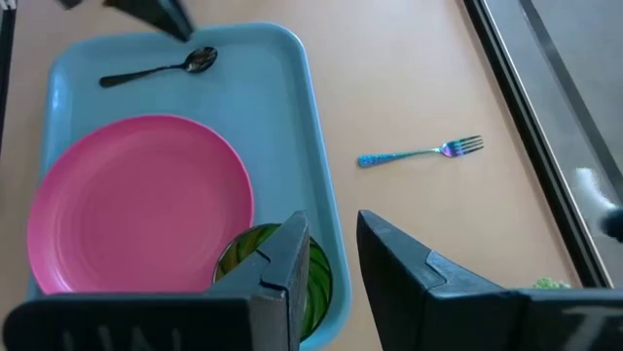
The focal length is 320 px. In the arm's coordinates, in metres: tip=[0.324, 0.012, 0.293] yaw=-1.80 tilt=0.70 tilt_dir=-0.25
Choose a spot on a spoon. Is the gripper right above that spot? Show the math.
Spoon: at (201, 58)
Going straight down, the gripper lands at: (312, 272)
Error right in the picture ≈ -0.164 m
Error up in the picture ≈ 0.298 m
Picture right, in the arm's axes = (cos(yaw), sin(yaw)) = (cos(-1.80), sin(-1.80)) = (-0.227, -0.974)
Picture up, in the arm's axes = (-sin(yaw), cos(yaw)) = (0.974, -0.227)
Move = error right · picture right + error up · picture up = -0.164 · (-0.227, -0.974) + 0.298 · (0.974, -0.227) = (0.327, 0.092) m
Target = tip + move = (0.324, 0.012) + (0.327, 0.092) = (0.651, 0.104) m
Length of the move = √(0.327² + 0.092²) = 0.340 m
Lined up (within 0.02 m)? 0.340 ≥ 0.02, so no
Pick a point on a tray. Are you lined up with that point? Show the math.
Tray: at (247, 97)
Going straight down, the gripper lands at: (312, 272)
Error right in the picture ≈ -0.094 m
Error up in the picture ≈ 0.239 m
Picture right, in the arm's axes = (cos(yaw), sin(yaw)) = (cos(-1.80), sin(-1.80)) = (-0.227, -0.974)
Picture up, in the arm's axes = (-sin(yaw), cos(yaw)) = (0.974, -0.227)
Move = error right · picture right + error up · picture up = -0.094 · (-0.227, -0.974) + 0.239 · (0.974, -0.227) = (0.254, 0.037) m
Target = tip + move = (0.324, 0.012) + (0.254, 0.037) = (0.578, 0.049) m
Length of the move = √(0.254² + 0.037²) = 0.257 m
Lined up (within 0.02 m)? 0.257 ≥ 0.02, so no
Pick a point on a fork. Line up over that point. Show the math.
Fork: at (458, 147)
Going straight down, the gripper lands at: (312, 272)
Error right in the picture ≈ 0.214 m
Error up in the picture ≈ 0.176 m
Picture right, in the arm's axes = (cos(yaw), sin(yaw)) = (cos(-1.80), sin(-1.80)) = (-0.227, -0.974)
Picture up, in the arm's axes = (-sin(yaw), cos(yaw)) = (0.974, -0.227)
Move = error right · picture right + error up · picture up = 0.214 · (-0.227, -0.974) + 0.176 · (0.974, -0.227) = (0.123, -0.248) m
Target = tip + move = (0.324, 0.012) + (0.123, -0.248) = (0.447, -0.236) m
Length of the move = √(0.123² + (-0.248)²) = 0.277 m
Lined up to begin with (within 0.02 m)? 0.277 ≥ 0.02, so no
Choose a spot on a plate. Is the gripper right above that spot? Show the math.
Plate: at (141, 210)
Going straight down, the gripper lands at: (312, 272)
Error right in the picture ≈ -0.211 m
Error up in the picture ≈ 0.070 m
Picture right, in the arm's axes = (cos(yaw), sin(yaw)) = (cos(-1.80), sin(-1.80)) = (-0.227, -0.974)
Picture up, in the arm's axes = (-sin(yaw), cos(yaw)) = (0.974, -0.227)
Move = error right · picture right + error up · picture up = -0.211 · (-0.227, -0.974) + 0.070 · (0.974, -0.227) = (0.116, 0.190) m
Target = tip + move = (0.324, 0.012) + (0.116, 0.190) = (0.440, 0.202) m
Length of the move = √(0.116² + 0.190²) = 0.223 m
Lined up (within 0.02 m)? 0.223 ≥ 0.02, so no
